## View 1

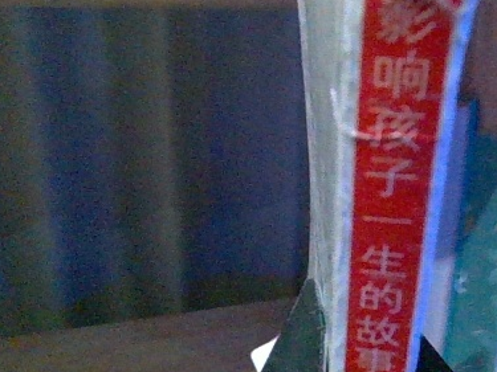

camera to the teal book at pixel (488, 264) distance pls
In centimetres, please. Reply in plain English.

Approximately 33.2 cm.

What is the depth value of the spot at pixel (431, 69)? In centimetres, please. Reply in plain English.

5.1 cm or so.

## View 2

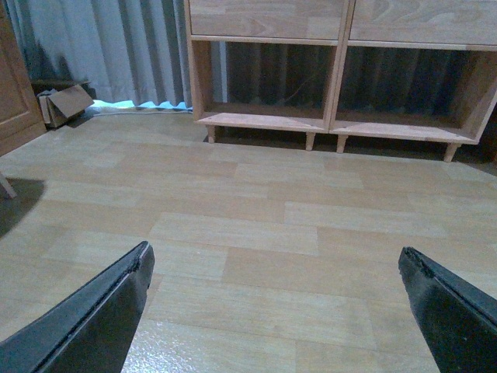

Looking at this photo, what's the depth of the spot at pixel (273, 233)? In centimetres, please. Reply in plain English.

Roughly 90.7 cm.

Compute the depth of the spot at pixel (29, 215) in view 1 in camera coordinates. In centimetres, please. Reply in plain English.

The spot at pixel (29, 215) in view 1 sits about 58.3 cm away.

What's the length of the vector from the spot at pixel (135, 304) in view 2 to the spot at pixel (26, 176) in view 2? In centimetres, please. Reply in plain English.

Best guess: 134.4 cm.

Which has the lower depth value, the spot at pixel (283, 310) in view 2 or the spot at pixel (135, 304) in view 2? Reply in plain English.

I'd say the spot at pixel (135, 304) in view 2.

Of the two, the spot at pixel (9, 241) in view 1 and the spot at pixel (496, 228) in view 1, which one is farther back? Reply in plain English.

The spot at pixel (9, 241) in view 1, it's more distant.

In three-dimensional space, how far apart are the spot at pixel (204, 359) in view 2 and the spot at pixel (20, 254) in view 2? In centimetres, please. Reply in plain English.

approx 59.3 cm

